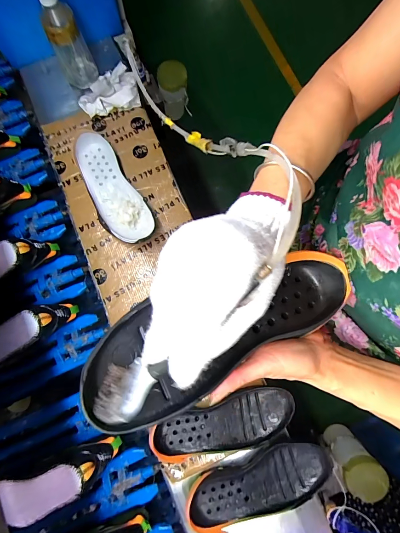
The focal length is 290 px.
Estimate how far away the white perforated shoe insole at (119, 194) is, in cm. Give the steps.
Edge pixels: (79, 135), (143, 240)
Actual size: about 25.7 cm
Size in pixels = sqrt((143 - 79)^2 + (240 - 135)^2) = 123 px
Distance from the camera = focal length * actual size / size in pixels = 290 * 25.7 / 123 = 60.6 cm
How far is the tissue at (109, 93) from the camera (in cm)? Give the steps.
Edge pixels: (78, 102), (137, 86)
Actual size: about 14.1 cm
Size in pixels = sqrt((137 - 78)^2 + (102 - 86)^2) = 61 px
Distance from the camera = focal length * actual size / size in pixels = 290 * 14.1 / 61 = 67.0 cm
